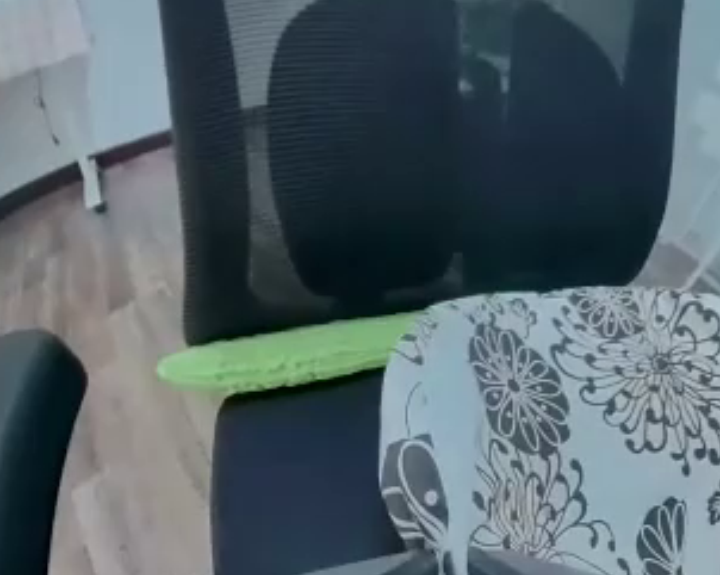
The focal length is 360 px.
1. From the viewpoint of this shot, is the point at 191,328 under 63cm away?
Yep.
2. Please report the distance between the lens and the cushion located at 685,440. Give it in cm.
Approximately 14.1cm.
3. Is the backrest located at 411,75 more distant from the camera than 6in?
Yep.
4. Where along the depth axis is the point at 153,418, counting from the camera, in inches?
Approximately 29.0in.
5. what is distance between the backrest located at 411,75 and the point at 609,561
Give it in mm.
Approximately 313mm.
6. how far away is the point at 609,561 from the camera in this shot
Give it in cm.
Approximately 10.5cm.
